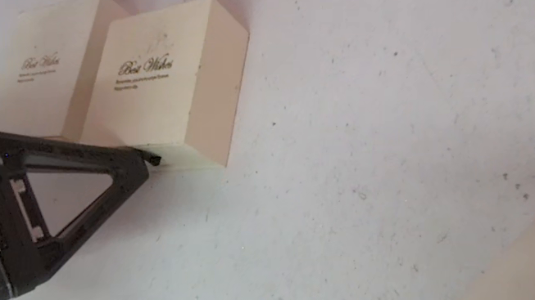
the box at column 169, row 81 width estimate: 0.086 m
